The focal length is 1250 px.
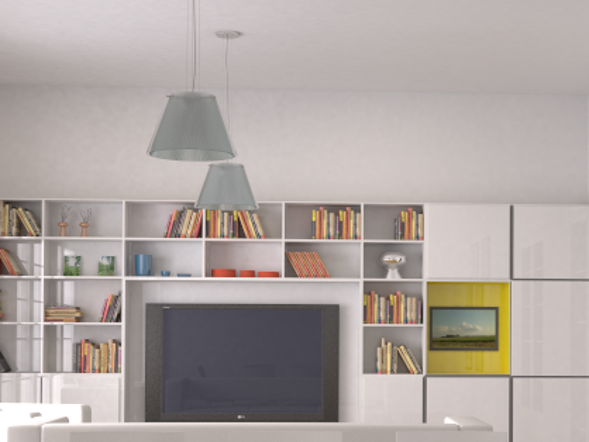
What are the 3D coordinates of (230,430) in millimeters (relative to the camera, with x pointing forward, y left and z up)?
(6709, 345, -1127)

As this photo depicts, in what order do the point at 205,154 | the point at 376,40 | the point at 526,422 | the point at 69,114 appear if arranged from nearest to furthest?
the point at 205,154 < the point at 376,40 < the point at 526,422 < the point at 69,114

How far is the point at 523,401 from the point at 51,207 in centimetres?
438

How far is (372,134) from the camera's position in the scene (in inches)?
437

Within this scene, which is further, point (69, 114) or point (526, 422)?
point (69, 114)

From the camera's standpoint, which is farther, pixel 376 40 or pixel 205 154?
pixel 376 40

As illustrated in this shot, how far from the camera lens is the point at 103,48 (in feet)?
31.8

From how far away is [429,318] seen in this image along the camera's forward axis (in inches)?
427

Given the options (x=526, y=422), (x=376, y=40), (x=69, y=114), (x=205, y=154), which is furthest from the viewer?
(x=69, y=114)

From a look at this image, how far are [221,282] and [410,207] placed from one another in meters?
1.77

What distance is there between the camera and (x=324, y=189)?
36.3 ft

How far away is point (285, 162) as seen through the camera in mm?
11082

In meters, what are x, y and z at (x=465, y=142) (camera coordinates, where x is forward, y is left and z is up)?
(11.07, -1.52, 0.69)

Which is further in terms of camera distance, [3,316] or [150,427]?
[3,316]

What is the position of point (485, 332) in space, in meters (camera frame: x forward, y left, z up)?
(10.82, -1.67, -0.98)

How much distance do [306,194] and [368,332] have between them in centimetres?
133

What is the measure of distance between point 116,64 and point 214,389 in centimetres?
283

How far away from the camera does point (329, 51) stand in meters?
9.62

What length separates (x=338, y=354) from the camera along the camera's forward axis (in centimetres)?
1075

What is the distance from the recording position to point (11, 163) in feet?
36.4

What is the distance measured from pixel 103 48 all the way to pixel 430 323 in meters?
3.59

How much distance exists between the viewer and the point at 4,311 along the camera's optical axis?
10907 millimetres

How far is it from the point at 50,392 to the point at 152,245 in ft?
4.98
